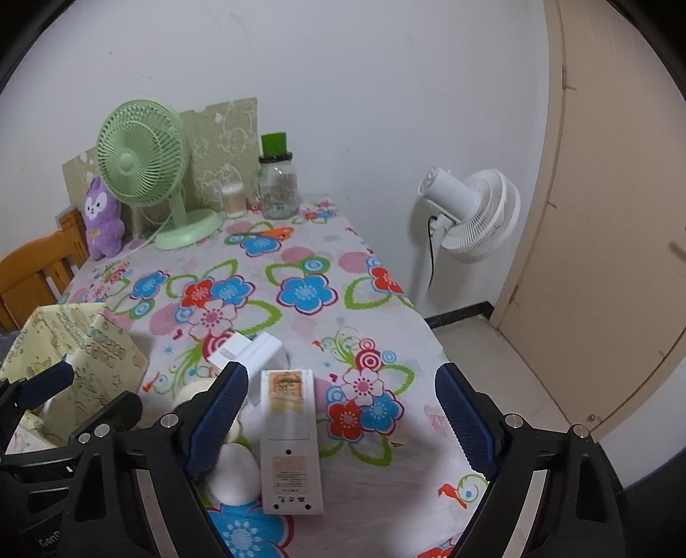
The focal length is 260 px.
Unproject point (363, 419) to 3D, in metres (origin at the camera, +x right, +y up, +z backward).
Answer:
(0.020, -0.111, -0.216)

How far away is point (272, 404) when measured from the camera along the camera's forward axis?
0.624ft

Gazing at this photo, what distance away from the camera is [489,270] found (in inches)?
43.48

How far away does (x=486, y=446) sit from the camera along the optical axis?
0.200ft

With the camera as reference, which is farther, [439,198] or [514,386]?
[514,386]

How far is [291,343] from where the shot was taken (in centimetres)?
28.6

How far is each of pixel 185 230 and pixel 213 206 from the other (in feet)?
0.518

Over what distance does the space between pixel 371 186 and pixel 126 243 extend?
702 mm

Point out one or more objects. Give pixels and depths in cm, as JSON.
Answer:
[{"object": "white box", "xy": [289, 434], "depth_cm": 17.6}]

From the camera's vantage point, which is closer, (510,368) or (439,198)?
(439,198)

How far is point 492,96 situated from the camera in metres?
0.581

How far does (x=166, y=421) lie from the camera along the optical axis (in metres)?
0.065

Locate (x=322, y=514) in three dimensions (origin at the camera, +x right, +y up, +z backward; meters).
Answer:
(-0.013, -0.155, -0.139)

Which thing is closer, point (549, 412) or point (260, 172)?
point (260, 172)

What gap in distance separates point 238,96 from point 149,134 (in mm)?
274

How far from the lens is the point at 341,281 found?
374mm

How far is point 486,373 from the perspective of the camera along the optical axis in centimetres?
104.8
